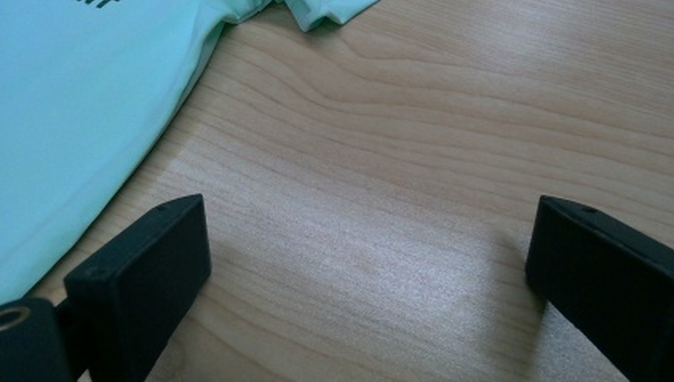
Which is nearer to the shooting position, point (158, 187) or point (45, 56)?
point (158, 187)

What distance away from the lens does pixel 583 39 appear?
0.141 m

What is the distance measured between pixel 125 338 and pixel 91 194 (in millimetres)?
70

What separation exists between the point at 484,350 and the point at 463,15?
131 mm

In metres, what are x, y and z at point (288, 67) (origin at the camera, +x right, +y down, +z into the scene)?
(-0.019, -0.048, 0.134)

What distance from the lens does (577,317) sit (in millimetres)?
71

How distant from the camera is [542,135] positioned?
12.0 centimetres

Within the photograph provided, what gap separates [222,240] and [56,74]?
9.8cm

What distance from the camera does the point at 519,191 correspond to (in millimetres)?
110

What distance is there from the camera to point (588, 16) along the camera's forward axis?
14.7 centimetres

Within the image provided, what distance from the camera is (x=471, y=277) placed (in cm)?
9.8

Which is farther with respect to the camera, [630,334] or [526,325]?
[526,325]

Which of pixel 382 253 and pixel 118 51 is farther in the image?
pixel 118 51

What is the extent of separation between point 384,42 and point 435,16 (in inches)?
1.10

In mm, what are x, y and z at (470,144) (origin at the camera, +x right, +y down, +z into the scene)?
(45, -16, 118)

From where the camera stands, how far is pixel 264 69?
134 mm

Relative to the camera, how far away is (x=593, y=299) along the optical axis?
6.7 centimetres
